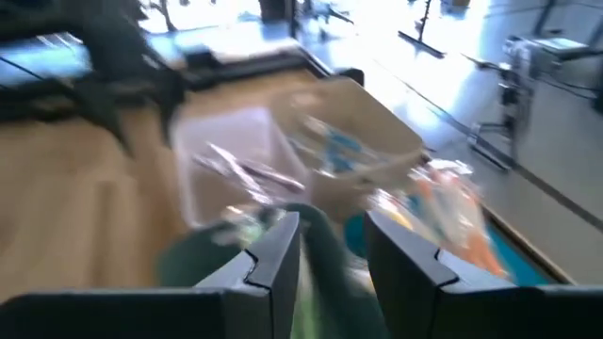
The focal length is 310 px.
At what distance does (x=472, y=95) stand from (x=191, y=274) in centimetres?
250.8

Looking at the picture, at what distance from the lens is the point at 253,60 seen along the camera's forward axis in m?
0.665

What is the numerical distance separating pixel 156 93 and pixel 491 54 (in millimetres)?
3338

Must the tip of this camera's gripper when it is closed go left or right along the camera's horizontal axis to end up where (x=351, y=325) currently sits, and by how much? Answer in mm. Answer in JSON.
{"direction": "right", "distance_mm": 21}

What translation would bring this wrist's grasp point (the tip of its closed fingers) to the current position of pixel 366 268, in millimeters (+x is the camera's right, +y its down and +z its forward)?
(30, 52, 103)

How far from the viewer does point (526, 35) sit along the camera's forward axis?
322.8 cm

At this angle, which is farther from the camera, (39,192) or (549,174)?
(549,174)

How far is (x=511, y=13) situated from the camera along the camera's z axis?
377.1cm

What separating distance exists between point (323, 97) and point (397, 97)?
6.458 feet

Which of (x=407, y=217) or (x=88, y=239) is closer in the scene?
(x=407, y=217)

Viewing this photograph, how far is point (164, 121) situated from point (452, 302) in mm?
300

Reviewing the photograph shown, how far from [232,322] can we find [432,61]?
122.73 inches

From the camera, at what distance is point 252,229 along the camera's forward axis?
245 mm

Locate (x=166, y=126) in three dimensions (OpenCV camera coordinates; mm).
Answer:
(-138, -41, 295)

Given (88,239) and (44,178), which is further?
(44,178)

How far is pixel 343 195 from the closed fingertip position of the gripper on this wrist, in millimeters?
204

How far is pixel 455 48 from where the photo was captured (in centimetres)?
295.7

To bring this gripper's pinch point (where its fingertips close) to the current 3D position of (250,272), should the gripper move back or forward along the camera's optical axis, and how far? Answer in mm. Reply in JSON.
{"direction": "back", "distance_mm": 47}

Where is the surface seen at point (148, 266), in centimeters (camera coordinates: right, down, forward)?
(-16.7, 10.2, 31.6)

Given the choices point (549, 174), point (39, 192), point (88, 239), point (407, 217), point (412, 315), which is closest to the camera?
point (412, 315)

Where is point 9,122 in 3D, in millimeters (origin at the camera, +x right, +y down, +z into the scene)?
(-503, -77, 507)

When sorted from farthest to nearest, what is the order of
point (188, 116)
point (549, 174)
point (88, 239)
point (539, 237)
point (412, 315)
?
point (549, 174) > point (539, 237) > point (188, 116) > point (88, 239) > point (412, 315)

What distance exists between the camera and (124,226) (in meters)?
0.353

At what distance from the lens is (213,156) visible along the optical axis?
39.4 cm

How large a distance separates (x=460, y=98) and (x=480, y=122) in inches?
13.43

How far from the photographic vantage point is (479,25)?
3.474 metres

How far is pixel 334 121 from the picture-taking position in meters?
0.476
